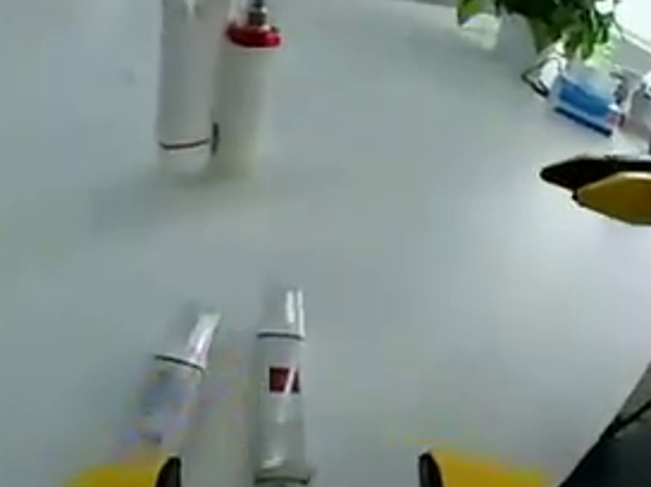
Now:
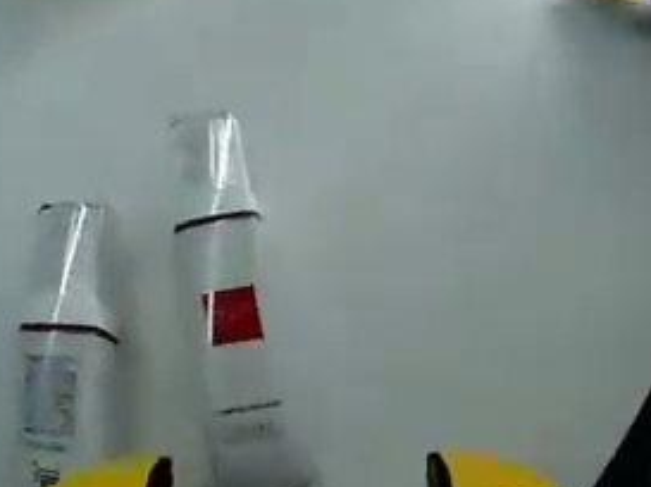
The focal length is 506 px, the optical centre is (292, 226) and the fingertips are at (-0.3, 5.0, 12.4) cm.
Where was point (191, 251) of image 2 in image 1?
[267, 349]
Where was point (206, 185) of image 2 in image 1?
[281, 318]
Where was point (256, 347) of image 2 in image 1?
[299, 395]
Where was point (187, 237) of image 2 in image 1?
[265, 341]
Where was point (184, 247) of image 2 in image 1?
[262, 346]
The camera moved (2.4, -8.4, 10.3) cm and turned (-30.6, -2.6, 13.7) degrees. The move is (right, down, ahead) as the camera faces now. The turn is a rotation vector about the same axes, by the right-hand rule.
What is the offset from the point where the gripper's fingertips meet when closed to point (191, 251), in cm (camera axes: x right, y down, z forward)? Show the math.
In image 1: (267, 349)
Lens distortion: small
With the camera's turn undone = (267, 349) rotated by (30.6, 2.6, -13.7) degrees = (287, 74)
Parallax in y = 74 - 251 = -177 px
Pixels from centre = 74 - 226 = -152 px
Depth = (focal length * move down - pixels from centre * move ahead) / parallax = (506 * (-8.4) - (-152) * 10.3) / (-177) = (-4250.4 - (-1565.6)) / (-177) = -2684.8 / (-177) = 15.2 cm
Right of the camera = (x - centre x) * depth / focal length = (191 - 292) * 15.2 / 506 = -3.0 cm
Down from the camera = (y - centre y) * depth / focal length = (251 - 226) * 15.2 / 506 = 0.8 cm
Offset = (right, down, depth) - fingertips = (-3.0, 0.8, 15.2) - (-0.3, 5.0, 12.4) = (-2.7, -4.2, 2.8) cm
Is that point where the fingertips would close? no
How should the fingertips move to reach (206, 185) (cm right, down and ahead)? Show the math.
In image 1: (281, 318)
Lens distortion: small
With the camera's turn undone = (281, 318) rotated by (30.6, 2.6, -13.7) degrees = (294, 39)
Parallax in y = 39 - 185 = -146 px
Pixels from centre = 39 - 226 = -187 px
Depth = (focal length * move down - pixels from centre * move ahead) / parallax = (506 * (-8.4) - (-187) * 10.3) / (-146) = (-4250.4 - (-1926.1)) / (-146) = -2324.3 / (-146) = 15.9 cm
Right of the camera = (x - centre x) * depth / focal length = (206 - 292) * 15.9 / 506 = -2.7 cm
Down from the camera = (y - centre y) * depth / focal length = (185 - 226) * 15.9 / 506 = -1.3 cm
Offset = (right, down, depth) - fingertips = (-2.7, -1.3, 15.9) - (-0.3, 5.0, 12.4) = (-2.4, -6.3, 3.5) cm
Is that point where the fingertips would close? no
